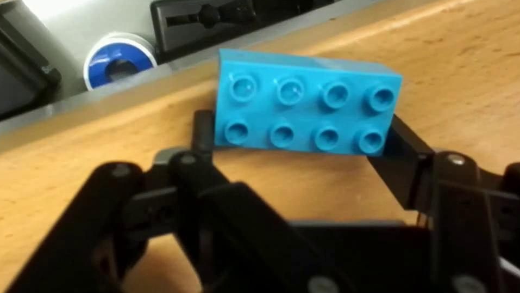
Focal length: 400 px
Input: Width of the cyan Lego at (308, 105) please. [m] Answer in a sentence.
Output: The breadth of the cyan Lego at (308, 105) is about 0.034 meters.
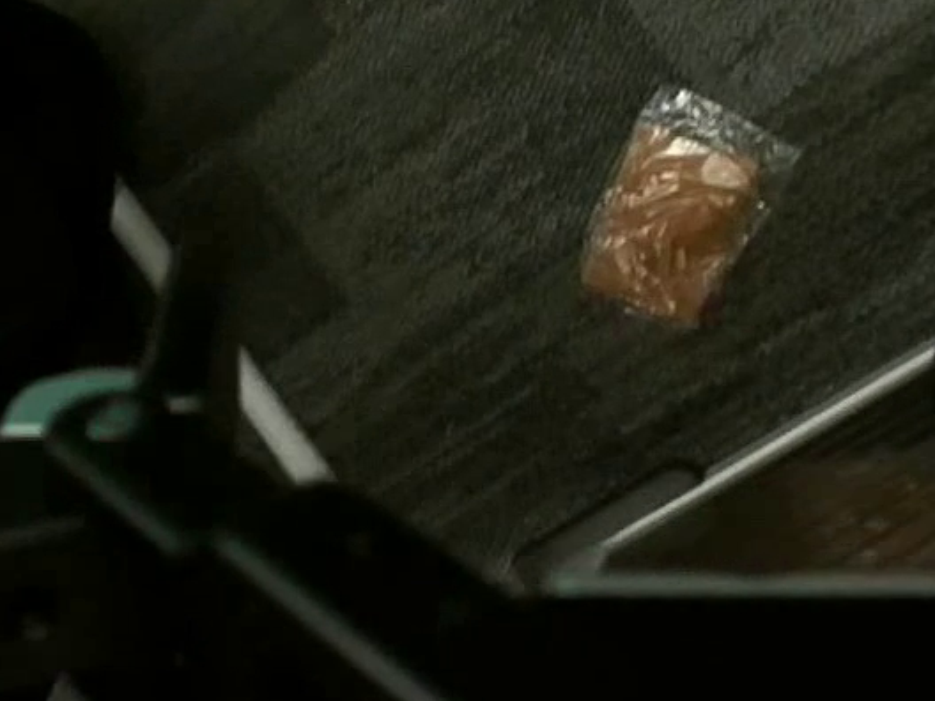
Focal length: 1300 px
Input: Width of the orange packet at (682, 213) please. [m] Answer in a sentence.
Output: The breadth of the orange packet at (682, 213) is about 0.125 meters.
